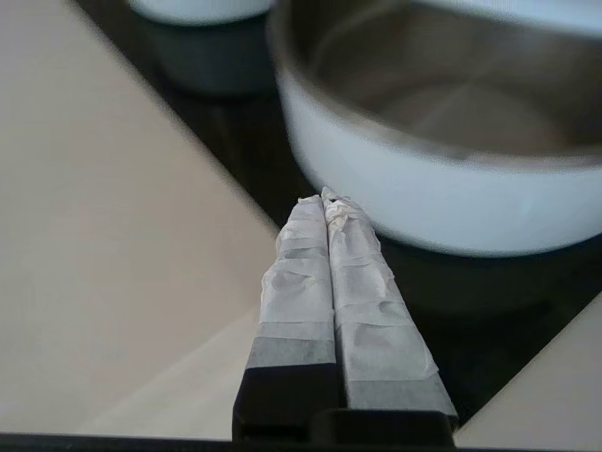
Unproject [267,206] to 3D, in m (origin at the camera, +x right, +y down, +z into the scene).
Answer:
(-0.028, -0.016, 0.344)

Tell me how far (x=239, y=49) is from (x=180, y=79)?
0.079m

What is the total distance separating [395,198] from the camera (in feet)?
0.891

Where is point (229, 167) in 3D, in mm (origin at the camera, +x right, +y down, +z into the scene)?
(-66, -55, 377)

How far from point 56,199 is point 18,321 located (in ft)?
0.409

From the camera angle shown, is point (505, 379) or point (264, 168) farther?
point (264, 168)

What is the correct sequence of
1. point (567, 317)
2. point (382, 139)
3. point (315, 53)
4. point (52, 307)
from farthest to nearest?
1. point (315, 53)
2. point (52, 307)
3. point (567, 317)
4. point (382, 139)

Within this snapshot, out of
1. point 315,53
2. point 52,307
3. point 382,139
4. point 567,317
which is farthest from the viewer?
point 315,53

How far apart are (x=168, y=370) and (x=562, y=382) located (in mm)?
253

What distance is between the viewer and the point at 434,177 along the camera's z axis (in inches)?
9.41

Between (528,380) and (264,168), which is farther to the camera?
(264,168)

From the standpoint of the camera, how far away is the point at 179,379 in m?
0.274

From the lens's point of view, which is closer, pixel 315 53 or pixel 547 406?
pixel 547 406

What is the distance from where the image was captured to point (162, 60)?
0.492 metres

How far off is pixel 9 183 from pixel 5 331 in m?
0.174

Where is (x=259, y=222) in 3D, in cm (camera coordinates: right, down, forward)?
(-3.5, -0.3, 33.6)

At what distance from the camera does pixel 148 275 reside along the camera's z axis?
12.75 inches

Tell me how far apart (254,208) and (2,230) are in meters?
0.248

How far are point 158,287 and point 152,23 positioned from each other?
1.332 ft

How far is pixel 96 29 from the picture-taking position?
56.0cm

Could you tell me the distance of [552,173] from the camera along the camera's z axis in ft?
0.698

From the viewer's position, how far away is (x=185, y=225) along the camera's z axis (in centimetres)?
34.6

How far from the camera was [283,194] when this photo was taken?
34.9 centimetres
